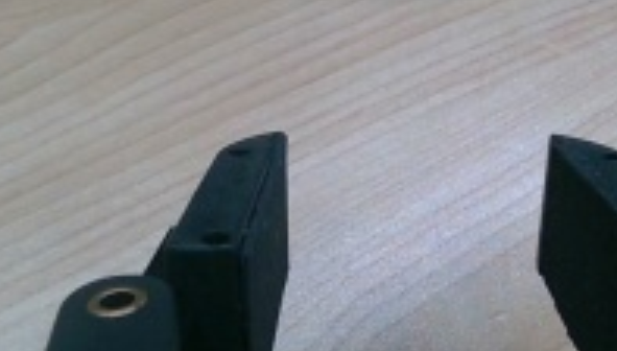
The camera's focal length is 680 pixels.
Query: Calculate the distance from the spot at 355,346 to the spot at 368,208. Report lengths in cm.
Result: Approximately 3.2 cm.
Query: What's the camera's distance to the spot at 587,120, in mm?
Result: Close to 166 mm.
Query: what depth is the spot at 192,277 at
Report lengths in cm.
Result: 7.3 cm.
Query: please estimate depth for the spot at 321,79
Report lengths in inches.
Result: The camera is 6.8 in from the spot at 321,79.
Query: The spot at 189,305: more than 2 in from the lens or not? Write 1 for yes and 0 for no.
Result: 1
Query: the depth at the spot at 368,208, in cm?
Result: The spot at 368,208 sits about 15.0 cm away.
